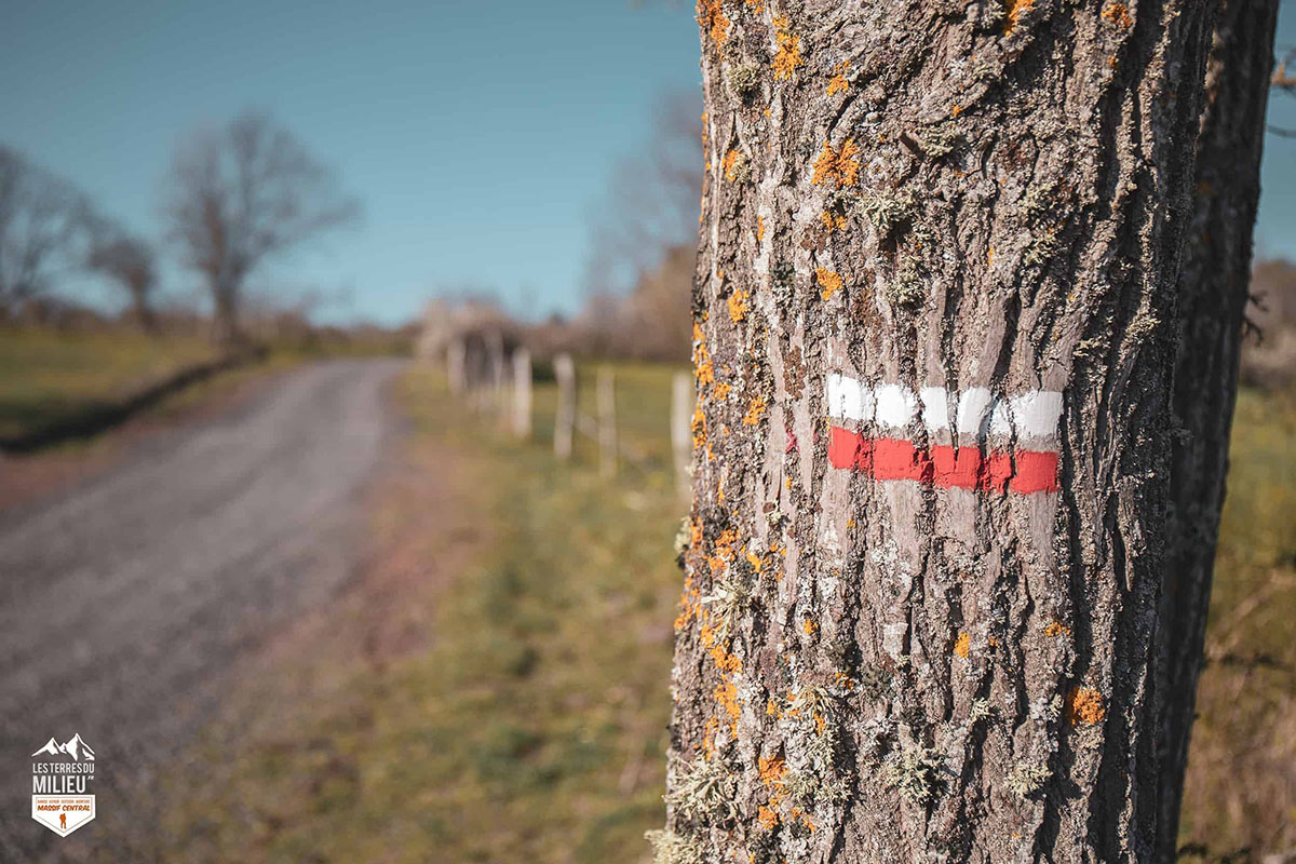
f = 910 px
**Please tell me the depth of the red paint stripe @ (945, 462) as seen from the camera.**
40.7 cm.

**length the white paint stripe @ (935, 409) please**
10.2 cm.

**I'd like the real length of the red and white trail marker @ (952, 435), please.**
10.0 cm.

